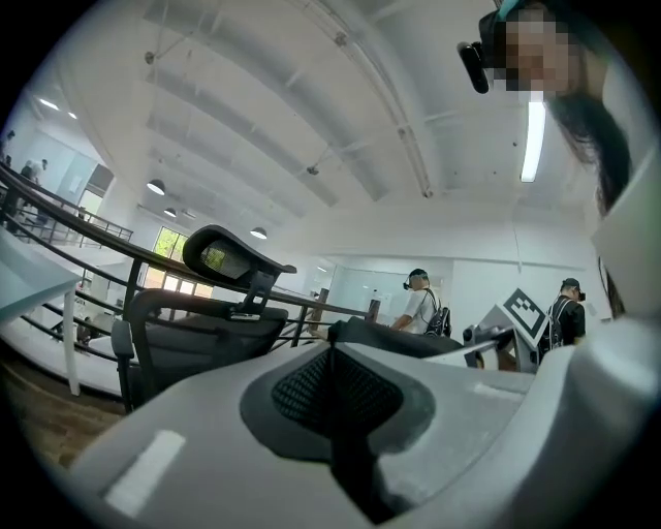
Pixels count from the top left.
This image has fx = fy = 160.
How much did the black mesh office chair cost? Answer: The photo can't show its price.
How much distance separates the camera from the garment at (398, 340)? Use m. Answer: 0.16 meters
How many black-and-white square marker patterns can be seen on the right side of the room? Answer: One
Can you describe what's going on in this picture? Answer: A fisheye view shows a bright white indoor space with a high ceiling, a black mesh office chair beside a dark railing, and several people, some wearing head-mounted gear.
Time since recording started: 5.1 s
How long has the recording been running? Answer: 5.1 s
